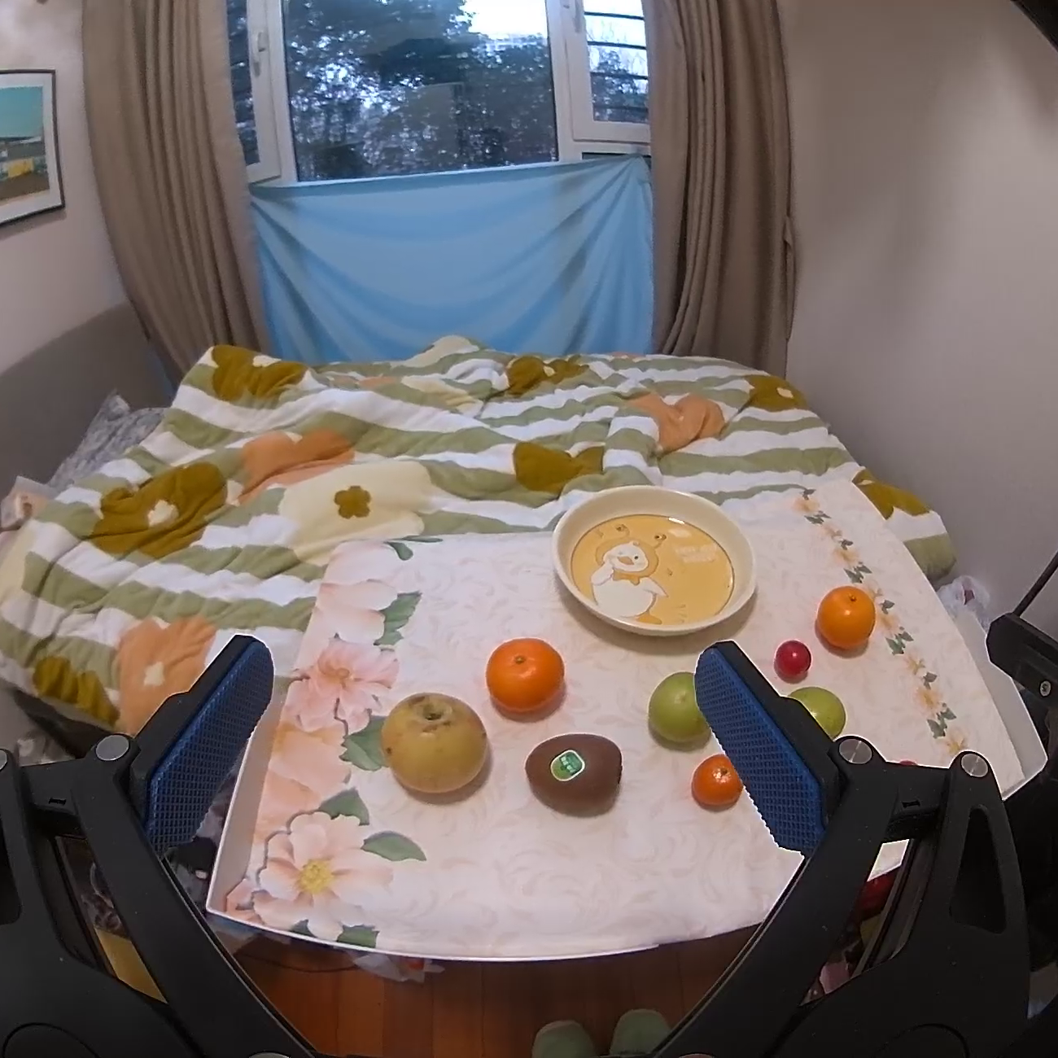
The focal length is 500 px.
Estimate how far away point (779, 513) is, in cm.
54.0
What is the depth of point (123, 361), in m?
1.25
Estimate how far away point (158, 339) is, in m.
1.37
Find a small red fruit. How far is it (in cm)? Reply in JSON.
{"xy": [795, 655], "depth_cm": 34.5}
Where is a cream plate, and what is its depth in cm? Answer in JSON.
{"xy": [654, 560], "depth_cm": 48.1}
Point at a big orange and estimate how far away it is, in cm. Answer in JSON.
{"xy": [523, 670], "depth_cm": 34.9}
